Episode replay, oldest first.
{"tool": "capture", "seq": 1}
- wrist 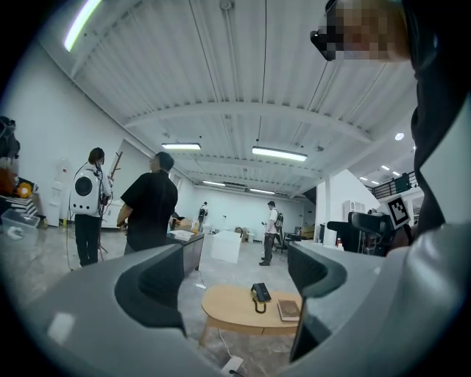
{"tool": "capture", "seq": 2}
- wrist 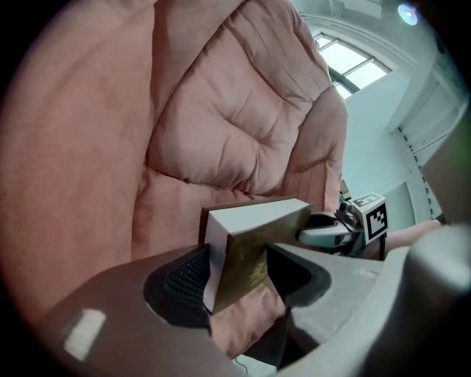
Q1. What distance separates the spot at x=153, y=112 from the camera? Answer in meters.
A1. 0.10 m

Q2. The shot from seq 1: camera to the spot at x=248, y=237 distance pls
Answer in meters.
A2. 4.93 m

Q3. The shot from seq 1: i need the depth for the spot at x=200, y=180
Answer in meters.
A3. 5.20 m

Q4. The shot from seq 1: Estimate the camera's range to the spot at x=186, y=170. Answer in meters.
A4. 4.74 m

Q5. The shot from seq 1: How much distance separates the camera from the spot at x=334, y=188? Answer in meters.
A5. 2.38 m

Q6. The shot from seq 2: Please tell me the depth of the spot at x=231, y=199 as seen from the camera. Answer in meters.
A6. 0.27 m

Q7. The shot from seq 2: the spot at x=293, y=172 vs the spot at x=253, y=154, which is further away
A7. the spot at x=293, y=172

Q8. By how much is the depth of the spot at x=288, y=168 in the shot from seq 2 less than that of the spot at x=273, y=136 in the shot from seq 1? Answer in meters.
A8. 1.74 m

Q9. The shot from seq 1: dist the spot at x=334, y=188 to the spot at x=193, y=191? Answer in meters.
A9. 5.56 m

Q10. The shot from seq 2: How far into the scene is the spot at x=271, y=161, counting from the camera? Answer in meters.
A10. 0.29 m

